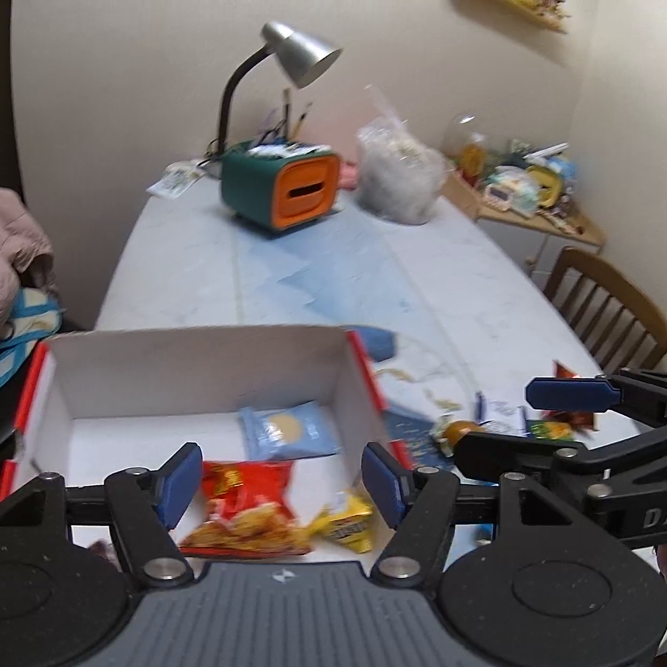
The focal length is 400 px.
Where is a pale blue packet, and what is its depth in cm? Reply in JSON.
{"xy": [297, 432], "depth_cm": 38.2}
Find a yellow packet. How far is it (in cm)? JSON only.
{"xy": [344, 521], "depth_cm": 29.4}
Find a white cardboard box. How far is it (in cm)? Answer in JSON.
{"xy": [107, 403], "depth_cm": 36.4}
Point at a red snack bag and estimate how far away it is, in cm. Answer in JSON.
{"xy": [249, 518], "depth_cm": 26.6}
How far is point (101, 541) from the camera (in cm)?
26.5
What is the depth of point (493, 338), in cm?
55.8
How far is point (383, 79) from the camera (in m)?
0.920
